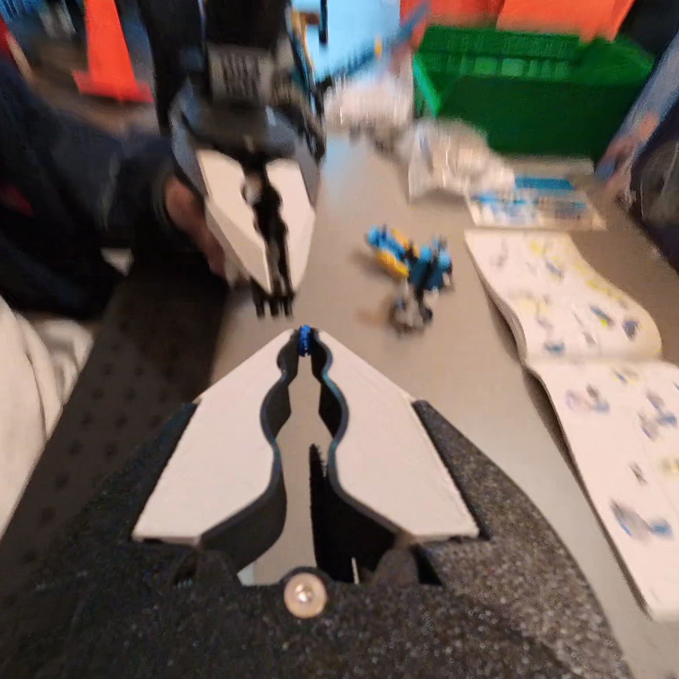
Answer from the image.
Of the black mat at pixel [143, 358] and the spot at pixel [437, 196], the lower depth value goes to the black mat at pixel [143, 358].
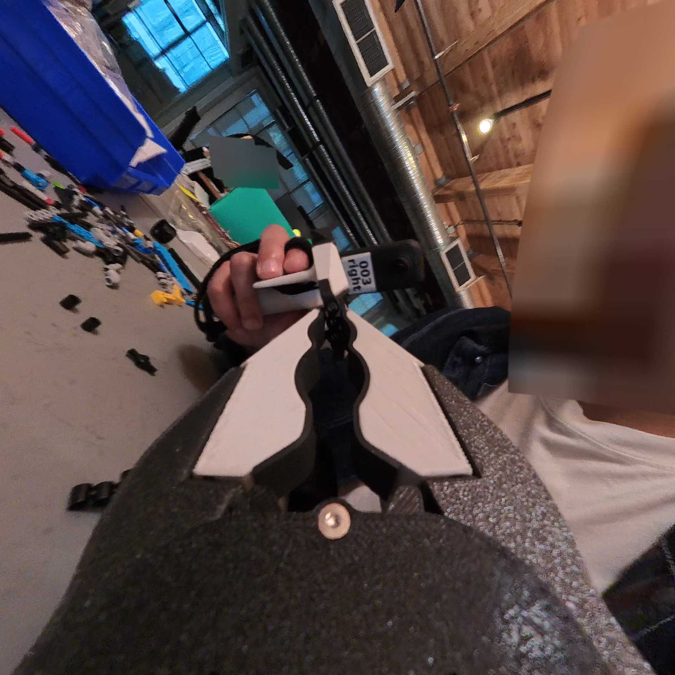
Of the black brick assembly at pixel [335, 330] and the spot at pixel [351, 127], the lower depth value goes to the black brick assembly at pixel [335, 330].
